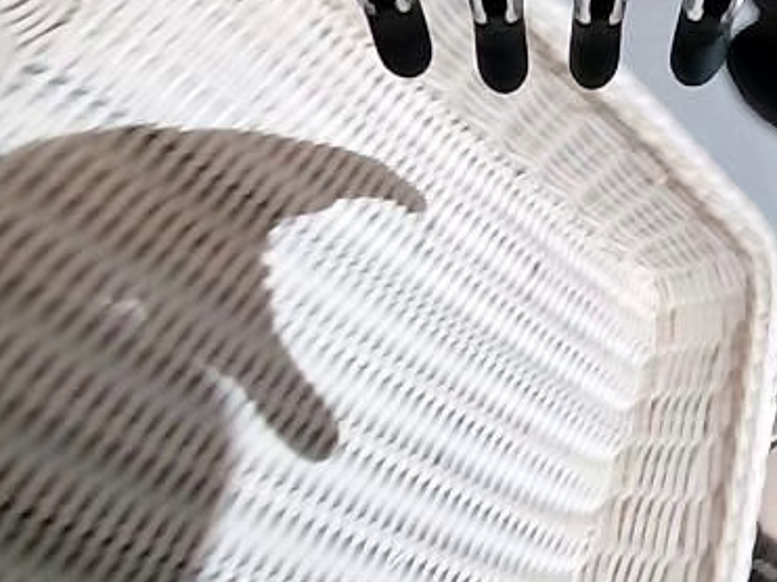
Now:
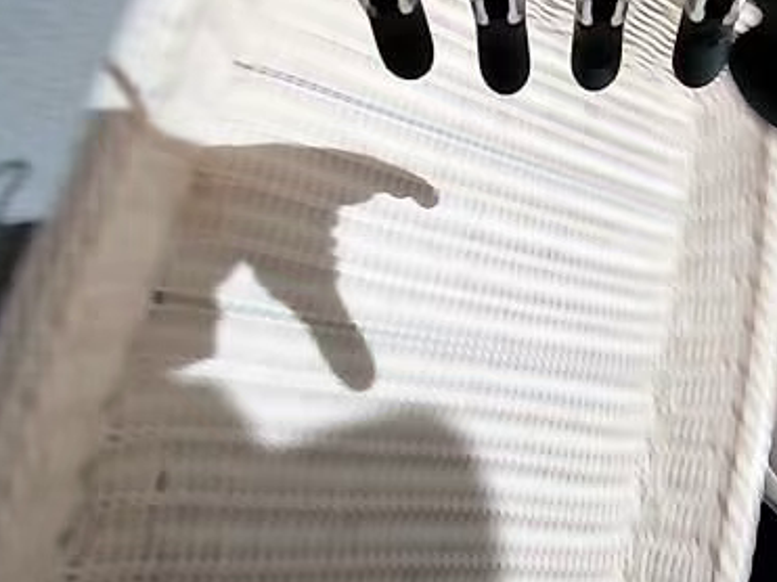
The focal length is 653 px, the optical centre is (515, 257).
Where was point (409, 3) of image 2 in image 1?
on the gripper
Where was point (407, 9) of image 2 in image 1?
on the gripper
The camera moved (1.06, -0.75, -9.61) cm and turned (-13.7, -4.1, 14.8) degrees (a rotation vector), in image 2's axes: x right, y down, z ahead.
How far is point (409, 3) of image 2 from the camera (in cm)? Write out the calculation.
Match in image 1: it moves with the camera, so can't triangulate
Depth ≈ 13.8 cm
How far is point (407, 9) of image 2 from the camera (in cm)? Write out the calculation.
Match in image 1: it moves with the camera, so can't triangulate
Depth ≈ 13.9 cm
